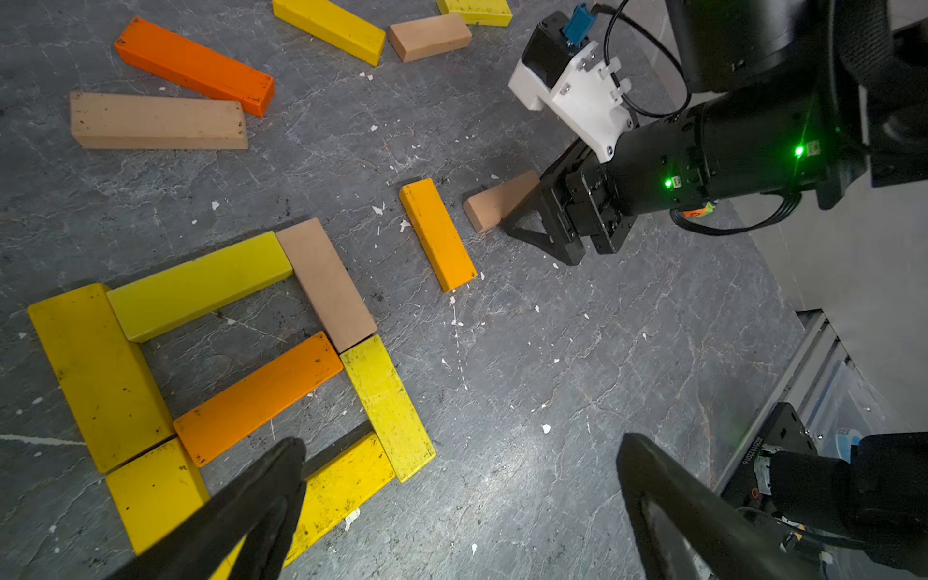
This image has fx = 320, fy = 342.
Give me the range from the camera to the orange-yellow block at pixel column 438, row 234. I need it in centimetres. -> The orange-yellow block at pixel column 438, row 234 sits about 26.8 centimetres away.
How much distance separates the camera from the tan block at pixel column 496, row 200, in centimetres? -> Somewhere near 30.4 centimetres.
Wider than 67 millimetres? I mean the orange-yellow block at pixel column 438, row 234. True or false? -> false
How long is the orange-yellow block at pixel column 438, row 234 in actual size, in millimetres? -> It's 90 millimetres long.
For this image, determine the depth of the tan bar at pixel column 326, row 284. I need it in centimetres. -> The tan bar at pixel column 326, row 284 sits about 22.4 centimetres away.
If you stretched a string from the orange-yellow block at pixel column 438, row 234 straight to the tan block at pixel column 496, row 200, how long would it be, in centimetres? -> Approximately 7.2 centimetres.
